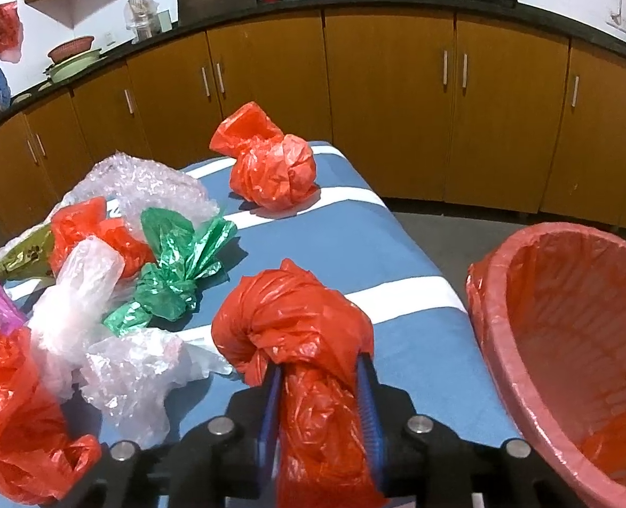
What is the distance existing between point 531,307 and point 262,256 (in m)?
0.27

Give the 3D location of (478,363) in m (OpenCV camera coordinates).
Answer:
(0.091, 0.058, 0.155)

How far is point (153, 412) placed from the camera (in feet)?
0.43

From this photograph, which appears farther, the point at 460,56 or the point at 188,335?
the point at 460,56

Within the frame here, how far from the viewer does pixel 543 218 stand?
1.03 meters

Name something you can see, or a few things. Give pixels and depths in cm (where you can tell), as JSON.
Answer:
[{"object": "shiny green bag", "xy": [173, 271], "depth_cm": 21.0}, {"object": "knotted red plastic bag", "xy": [290, 324], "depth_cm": 11.7}, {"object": "red liner", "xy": [605, 362]}]

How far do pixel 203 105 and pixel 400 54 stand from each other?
0.68 metres

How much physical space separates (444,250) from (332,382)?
3.230ft

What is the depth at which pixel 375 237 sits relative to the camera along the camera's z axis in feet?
0.81

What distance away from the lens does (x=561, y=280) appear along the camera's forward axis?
26.4 centimetres

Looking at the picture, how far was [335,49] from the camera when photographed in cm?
83.9

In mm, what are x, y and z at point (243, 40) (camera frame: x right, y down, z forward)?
(-219, -679, 862)

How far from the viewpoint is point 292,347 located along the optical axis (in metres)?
0.11

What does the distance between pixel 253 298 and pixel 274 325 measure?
1.5cm

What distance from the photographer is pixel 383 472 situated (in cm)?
6.1

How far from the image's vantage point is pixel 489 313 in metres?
0.17

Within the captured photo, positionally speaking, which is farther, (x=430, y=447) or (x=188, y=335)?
(x=188, y=335)

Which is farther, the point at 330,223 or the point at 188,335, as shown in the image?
the point at 330,223
